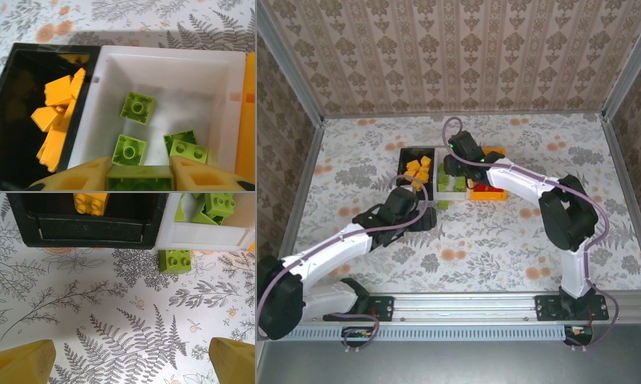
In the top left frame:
1. how far left right up down to get on the white bin @ 171,62
Measure in cm.
2.7 cm to the right, 4.2 cm up
2. TCP to the orange bin @ 252,105, side/vertical/depth components? Measure in cm.
7.5 cm to the right, 2.3 cm up, 2.8 cm forward
3. Would the gripper still be short of the white bin @ 171,62 after advancing 8.7 cm in the direction it points?
no
4. What's the planar correction from the current tool axis to the black bin @ 51,47? Measure in cm.
9.2 cm to the left, 4.8 cm up
